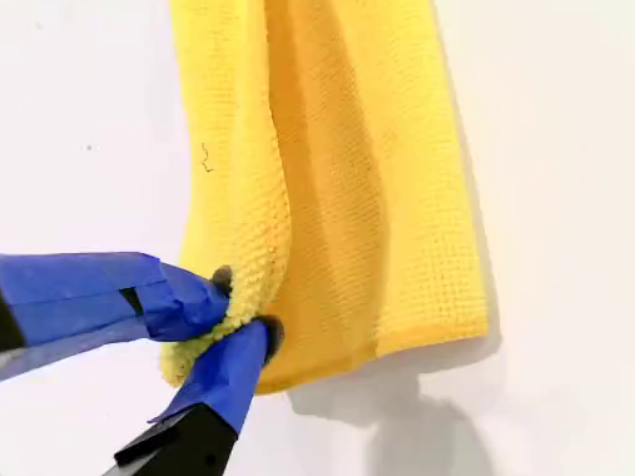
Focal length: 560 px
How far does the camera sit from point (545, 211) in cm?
16
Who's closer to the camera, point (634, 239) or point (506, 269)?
point (634, 239)
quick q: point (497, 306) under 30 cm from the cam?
Yes.
